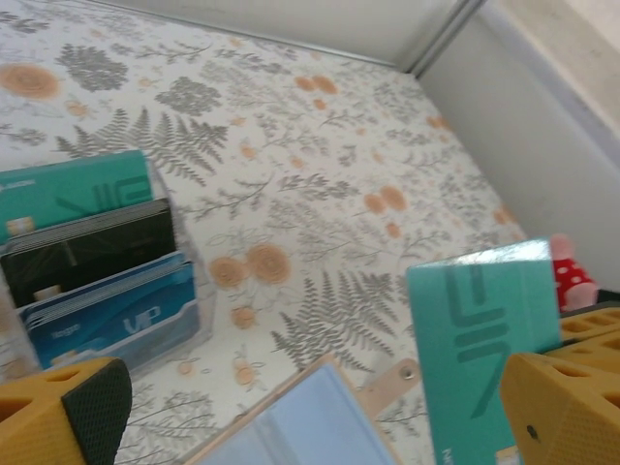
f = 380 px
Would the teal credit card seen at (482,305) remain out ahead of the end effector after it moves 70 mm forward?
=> no
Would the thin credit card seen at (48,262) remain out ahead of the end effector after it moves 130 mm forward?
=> no
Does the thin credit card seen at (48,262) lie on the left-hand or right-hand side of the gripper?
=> left
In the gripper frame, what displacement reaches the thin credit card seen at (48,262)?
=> left by 13.7 cm / down by 2.6 cm / forward by 10.0 cm
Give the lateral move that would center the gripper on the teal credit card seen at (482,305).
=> right by 5.6 cm
